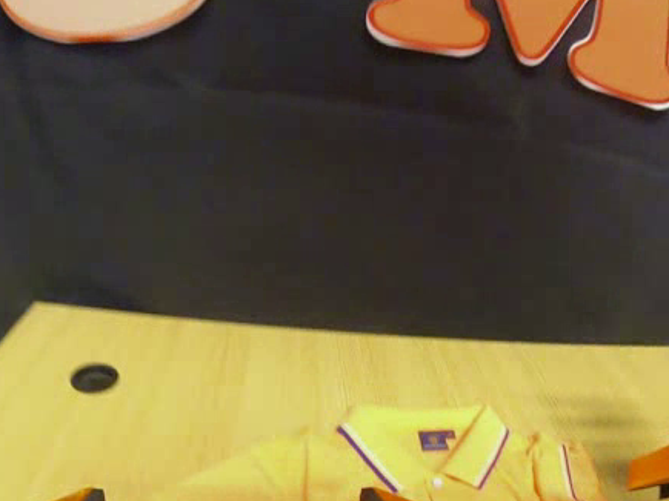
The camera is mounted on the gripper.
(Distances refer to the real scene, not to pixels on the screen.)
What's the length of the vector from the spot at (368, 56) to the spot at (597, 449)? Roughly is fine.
21 inches
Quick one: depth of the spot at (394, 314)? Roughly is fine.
26 inches
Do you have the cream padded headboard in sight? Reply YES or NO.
NO
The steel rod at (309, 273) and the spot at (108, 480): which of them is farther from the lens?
No steel rod in view, so I can't say.
